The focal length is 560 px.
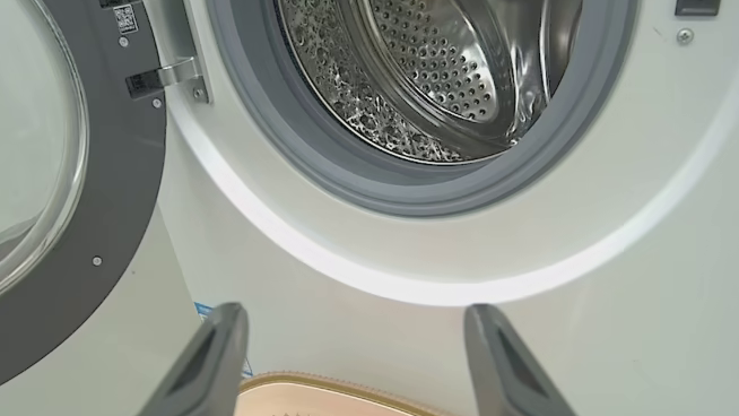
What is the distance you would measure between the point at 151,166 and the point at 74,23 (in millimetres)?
124

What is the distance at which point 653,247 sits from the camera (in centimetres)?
35.7

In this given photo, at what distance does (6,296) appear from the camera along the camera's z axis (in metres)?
0.391

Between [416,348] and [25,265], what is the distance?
32.7cm

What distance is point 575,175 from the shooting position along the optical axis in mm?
381

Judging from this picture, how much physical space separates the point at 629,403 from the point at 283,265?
0.316m

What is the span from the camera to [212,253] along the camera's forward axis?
1.899 feet

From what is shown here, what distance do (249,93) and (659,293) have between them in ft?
1.137

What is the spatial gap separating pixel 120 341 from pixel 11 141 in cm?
52.1

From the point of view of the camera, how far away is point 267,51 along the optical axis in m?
0.488

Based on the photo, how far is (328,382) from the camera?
49.8cm

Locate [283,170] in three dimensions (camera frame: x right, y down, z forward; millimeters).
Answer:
(-79, -33, 504)

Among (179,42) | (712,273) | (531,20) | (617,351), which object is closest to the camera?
(712,273)

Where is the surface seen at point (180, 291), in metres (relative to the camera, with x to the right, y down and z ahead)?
(-0.322, 0.141, 0.918)

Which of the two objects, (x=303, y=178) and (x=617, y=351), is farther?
(x=303, y=178)

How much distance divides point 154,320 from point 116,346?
0.071 m

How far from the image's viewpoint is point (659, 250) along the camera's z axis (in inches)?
14.02

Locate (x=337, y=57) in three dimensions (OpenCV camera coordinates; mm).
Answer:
(-42, -186, 715)

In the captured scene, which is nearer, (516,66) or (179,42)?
(179,42)

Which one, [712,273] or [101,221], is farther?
[101,221]

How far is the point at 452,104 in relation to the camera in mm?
764

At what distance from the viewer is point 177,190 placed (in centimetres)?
55.9

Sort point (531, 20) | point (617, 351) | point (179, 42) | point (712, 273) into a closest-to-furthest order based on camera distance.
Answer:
1. point (712, 273)
2. point (617, 351)
3. point (179, 42)
4. point (531, 20)
